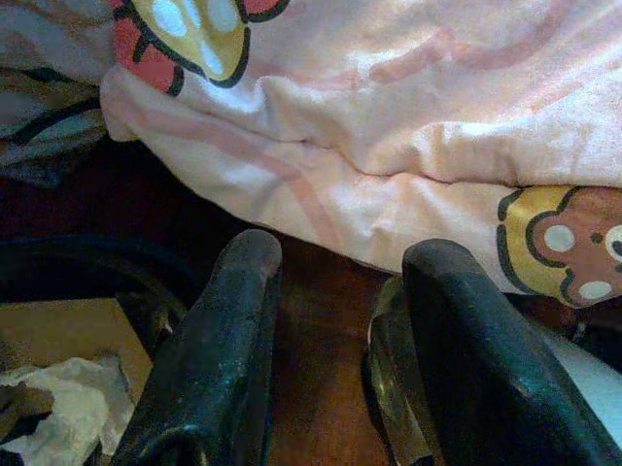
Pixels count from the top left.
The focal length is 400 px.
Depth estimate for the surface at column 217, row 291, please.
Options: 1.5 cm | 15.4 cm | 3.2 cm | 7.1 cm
7.1 cm

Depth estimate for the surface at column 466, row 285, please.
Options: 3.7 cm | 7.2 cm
7.2 cm

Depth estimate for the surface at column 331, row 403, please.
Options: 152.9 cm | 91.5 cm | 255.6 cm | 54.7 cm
54.7 cm

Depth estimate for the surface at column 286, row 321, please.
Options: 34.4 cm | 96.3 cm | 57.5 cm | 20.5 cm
57.5 cm

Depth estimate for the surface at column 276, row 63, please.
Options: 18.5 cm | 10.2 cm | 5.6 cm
18.5 cm

